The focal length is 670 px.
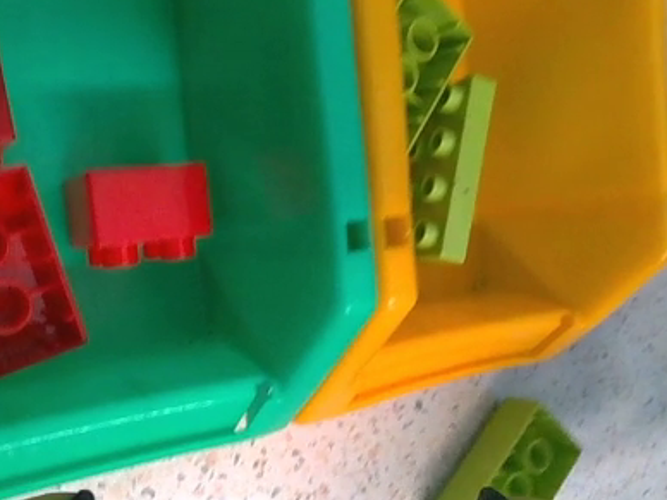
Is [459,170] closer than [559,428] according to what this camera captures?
Yes

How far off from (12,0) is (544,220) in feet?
0.613

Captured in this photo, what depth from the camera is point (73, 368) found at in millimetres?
171

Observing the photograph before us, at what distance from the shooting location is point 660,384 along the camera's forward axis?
35.0 cm

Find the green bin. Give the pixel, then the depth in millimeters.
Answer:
(279, 129), 163 millimeters

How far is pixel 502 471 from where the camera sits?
264mm

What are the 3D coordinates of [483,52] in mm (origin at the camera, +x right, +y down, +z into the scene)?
(56, -74, 260)

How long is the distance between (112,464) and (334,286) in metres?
0.074

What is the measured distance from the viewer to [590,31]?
0.741 ft

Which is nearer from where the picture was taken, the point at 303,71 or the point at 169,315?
the point at 303,71

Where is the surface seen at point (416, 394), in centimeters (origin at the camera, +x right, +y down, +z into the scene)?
(3.2, 5.6, 26.2)

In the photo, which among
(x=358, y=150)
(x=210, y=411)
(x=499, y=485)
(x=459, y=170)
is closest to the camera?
(x=358, y=150)

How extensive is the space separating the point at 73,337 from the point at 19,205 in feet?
0.117

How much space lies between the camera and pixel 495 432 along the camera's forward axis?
0.275m

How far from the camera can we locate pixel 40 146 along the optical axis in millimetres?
183

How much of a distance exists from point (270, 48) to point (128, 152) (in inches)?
2.36

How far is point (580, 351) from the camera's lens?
0.315 metres

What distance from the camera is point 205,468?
0.214m
